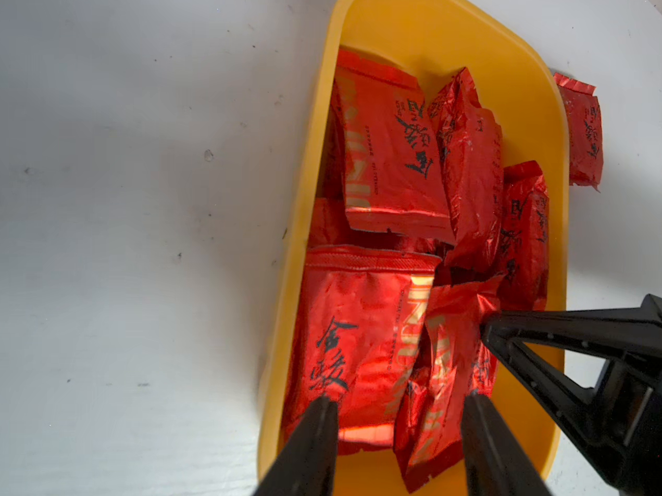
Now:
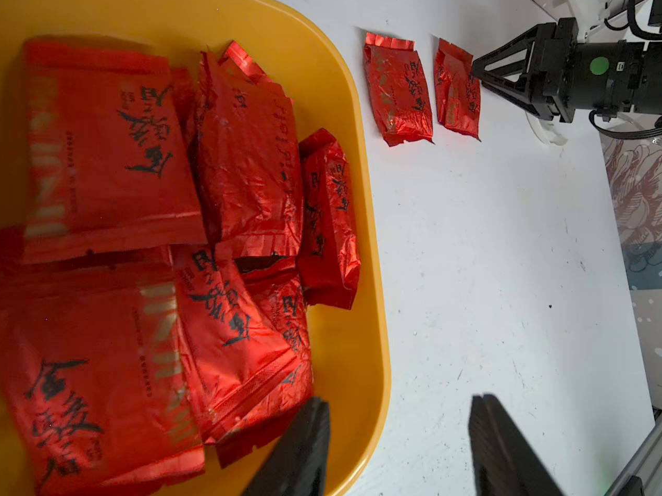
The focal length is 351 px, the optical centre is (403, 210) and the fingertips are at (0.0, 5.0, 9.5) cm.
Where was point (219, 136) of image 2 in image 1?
[464, 154]
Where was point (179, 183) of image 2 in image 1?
[438, 187]
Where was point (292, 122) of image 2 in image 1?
[501, 149]
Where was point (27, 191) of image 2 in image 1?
[345, 169]
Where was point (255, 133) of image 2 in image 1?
[483, 155]
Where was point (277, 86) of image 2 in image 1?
[490, 113]
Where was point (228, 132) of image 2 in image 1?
[470, 152]
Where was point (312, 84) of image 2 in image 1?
[526, 117]
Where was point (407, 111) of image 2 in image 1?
[582, 155]
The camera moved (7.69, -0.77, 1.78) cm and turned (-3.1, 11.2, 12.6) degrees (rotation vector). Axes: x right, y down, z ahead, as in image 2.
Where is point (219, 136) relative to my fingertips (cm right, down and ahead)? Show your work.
Same point in image 1: (464, 154)
Lens distortion: small
With the camera's turn undone = (464, 154) rotated by (3.1, -11.2, -12.6) degrees = (380, 131)
Disparity in x = 380 - 219 = 161 px
Pixels from centre = 380 - 403 = -23 px
Depth = (focal length * move right - pixels from centre * move ahead) / disparity = (351 * 7.69 - (-23) * 1.78) / 161 = (2699.19 - (-40.94)) / 161 = 2740.13 / 161 = 17.0 cm
Right of the camera: about -8.9 cm
Down from the camera: about -3.3 cm
From the fingertips = (right, down, depth) - fingertips = (-8.9, -3.3, 17.0) - (0.0, 5.0, 9.5) = (-8.9, -8.3, 7.5) cm
Between the fingers? no
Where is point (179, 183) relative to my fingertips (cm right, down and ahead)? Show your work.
Same point in image 1: (438, 187)
Lens distortion: small
With the camera's turn undone = (438, 187) rotated by (3.1, -11.2, -12.6) degrees = (362, 168)
Disparity in x = 362 - 179 = 183 px
Pixels from centre = 362 - 403 = -41 px
Depth = (focal length * move right - pixels from centre * move ahead) / disparity = (351 * 7.69 - (-41) * 1.78) / 183 = (2699.19 - (-72.98)) / 183 = 2772.17 / 183 = 15.1 cm
Right of the camera = (x - centre x) * depth / focal length = (179 - 403) * 15.1 / 351 = -9.6 cm
Down from the camera = (y - centre y) * depth / focal length = (183 - 210) * 15.1 / 351 = -1.2 cm
From the fingertips = (right, down, depth) - fingertips = (-9.6, -1.2, 15.1) - (0.0, 5.0, 9.5) = (-9.6, -6.2, 5.6) cm
Between the fingers? no
